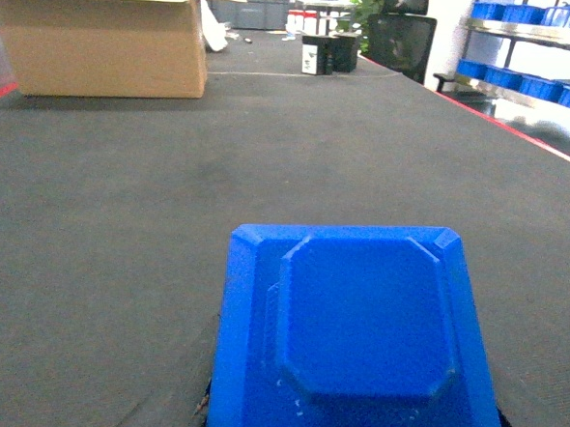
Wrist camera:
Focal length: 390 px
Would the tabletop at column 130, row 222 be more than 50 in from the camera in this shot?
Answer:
no
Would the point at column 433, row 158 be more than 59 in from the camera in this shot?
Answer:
no
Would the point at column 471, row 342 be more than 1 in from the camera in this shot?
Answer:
yes
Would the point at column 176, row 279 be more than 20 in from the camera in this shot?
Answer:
no
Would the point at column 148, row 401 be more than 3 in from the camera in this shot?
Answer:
no
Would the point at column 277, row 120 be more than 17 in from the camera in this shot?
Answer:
yes
